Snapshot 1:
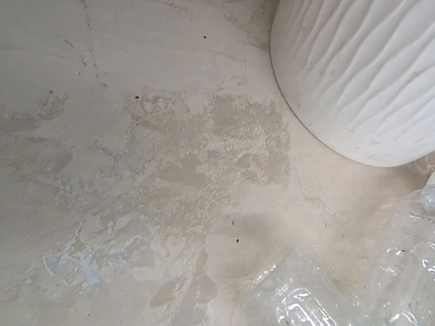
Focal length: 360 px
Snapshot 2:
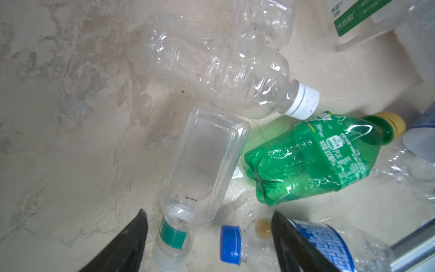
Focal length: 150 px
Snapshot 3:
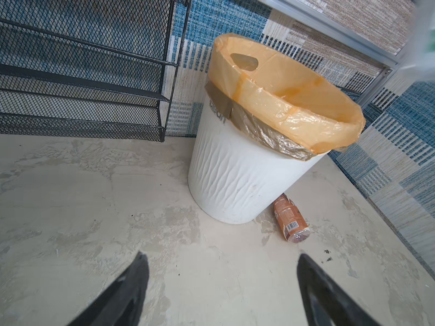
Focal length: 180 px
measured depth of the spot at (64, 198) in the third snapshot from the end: 11 inches
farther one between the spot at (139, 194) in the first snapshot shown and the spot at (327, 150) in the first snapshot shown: the spot at (327, 150) in the first snapshot shown
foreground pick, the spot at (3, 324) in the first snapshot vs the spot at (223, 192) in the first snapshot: the spot at (3, 324) in the first snapshot
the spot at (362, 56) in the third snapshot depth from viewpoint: 23 inches
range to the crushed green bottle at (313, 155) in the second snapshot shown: 6 inches
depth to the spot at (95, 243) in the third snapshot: 13 inches
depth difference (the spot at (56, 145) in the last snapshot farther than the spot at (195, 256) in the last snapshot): 2 inches
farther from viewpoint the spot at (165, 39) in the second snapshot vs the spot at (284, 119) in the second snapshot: the spot at (284, 119) in the second snapshot
